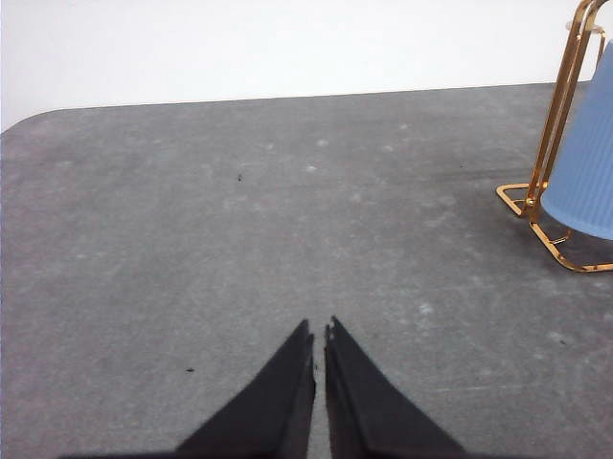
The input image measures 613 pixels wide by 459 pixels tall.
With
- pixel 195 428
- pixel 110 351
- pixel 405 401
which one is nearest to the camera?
pixel 405 401

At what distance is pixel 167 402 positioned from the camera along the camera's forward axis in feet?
0.774

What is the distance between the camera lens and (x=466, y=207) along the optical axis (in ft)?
1.292

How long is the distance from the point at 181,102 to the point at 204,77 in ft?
0.187

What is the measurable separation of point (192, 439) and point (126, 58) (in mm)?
701

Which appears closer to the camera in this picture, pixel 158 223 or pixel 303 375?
pixel 303 375

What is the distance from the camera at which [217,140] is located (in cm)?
55.7

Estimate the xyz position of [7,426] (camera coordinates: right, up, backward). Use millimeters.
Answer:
(-163, -103, -226)

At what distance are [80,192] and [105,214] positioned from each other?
0.063 metres

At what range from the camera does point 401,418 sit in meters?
0.077

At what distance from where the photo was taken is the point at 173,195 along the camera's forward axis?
43.4 cm

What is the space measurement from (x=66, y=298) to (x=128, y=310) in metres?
0.051

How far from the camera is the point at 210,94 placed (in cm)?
68.8

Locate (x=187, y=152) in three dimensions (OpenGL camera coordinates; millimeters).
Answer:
(-159, 92, -526)

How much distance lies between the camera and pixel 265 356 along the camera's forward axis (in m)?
0.260

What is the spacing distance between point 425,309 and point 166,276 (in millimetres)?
190

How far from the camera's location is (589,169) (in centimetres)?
27.2

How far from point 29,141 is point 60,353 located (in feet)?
1.418

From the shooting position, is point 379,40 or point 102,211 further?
point 379,40

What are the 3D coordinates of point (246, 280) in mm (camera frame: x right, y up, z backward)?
(-53, -38, -320)

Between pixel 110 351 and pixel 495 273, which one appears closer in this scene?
pixel 110 351

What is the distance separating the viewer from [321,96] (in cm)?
70.2

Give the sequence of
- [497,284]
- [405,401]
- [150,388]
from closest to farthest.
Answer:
[405,401], [150,388], [497,284]
